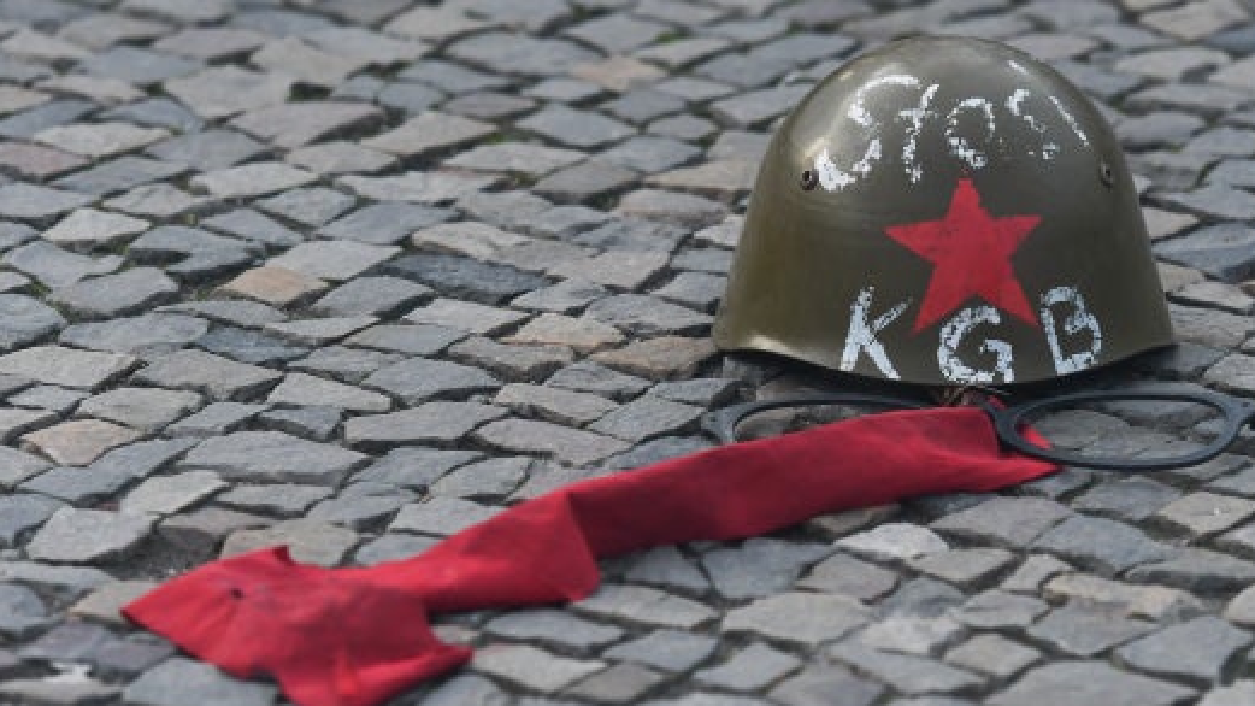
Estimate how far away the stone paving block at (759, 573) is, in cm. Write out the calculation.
Endpoints: (712, 585), (830, 548)
Real size ~ 22.0 cm
Size in the image = sqrt((830 - 712)**2 + (585 - 548)**2) = 124 px
Focal length ~ 2820 px
Distance = focal length * real size / size in the image = 2820 * 22.0 / 124 = 500.3 cm
